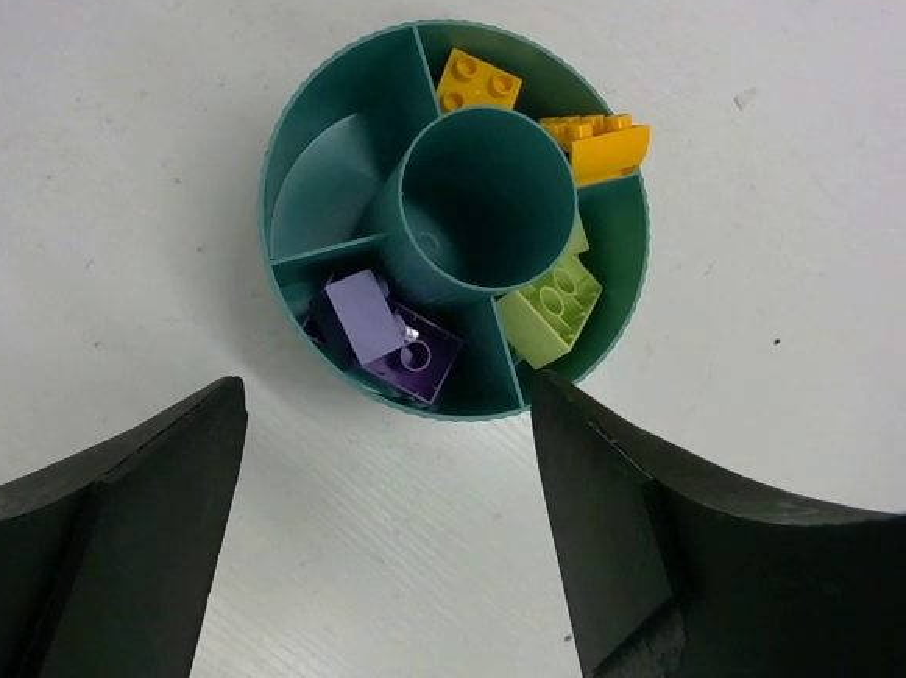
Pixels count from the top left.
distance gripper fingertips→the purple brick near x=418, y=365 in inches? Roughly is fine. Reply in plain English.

The purple brick near x=418, y=365 is located 4in from the end effector's fingertips.

